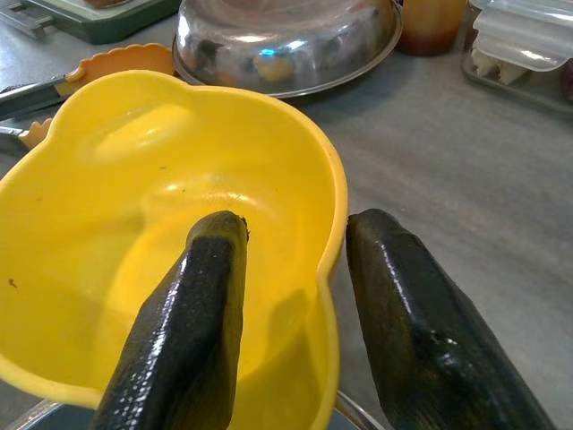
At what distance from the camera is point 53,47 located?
392 mm

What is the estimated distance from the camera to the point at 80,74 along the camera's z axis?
0.934 ft

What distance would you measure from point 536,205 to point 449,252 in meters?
0.055

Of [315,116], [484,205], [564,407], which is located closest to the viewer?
[564,407]

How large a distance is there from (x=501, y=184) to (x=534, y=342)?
8.5 centimetres

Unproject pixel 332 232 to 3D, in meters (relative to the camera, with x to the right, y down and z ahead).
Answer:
(0.013, 0.007, 0.099)

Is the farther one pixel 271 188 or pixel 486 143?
pixel 486 143

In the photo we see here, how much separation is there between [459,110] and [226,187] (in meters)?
0.160

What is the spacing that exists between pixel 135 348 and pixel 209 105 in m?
0.128

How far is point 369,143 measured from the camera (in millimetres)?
225

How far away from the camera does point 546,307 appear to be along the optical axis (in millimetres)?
148

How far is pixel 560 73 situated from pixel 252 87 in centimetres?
18.5

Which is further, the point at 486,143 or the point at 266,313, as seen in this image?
the point at 486,143

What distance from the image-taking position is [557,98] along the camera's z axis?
22.0 centimetres

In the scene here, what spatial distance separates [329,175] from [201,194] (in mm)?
90

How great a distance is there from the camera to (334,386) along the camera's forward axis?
0.077 m

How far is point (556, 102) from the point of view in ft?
0.724

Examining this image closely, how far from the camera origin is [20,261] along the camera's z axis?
136 millimetres

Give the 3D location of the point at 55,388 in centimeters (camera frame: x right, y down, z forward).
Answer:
(-6.4, 5.0, 10.0)

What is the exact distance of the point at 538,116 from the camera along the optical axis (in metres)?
0.221

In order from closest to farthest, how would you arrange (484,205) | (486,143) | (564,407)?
(564,407) < (484,205) < (486,143)

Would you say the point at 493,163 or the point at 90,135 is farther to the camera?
the point at 493,163

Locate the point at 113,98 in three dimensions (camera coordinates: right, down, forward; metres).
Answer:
(-0.078, -0.050, 0.165)
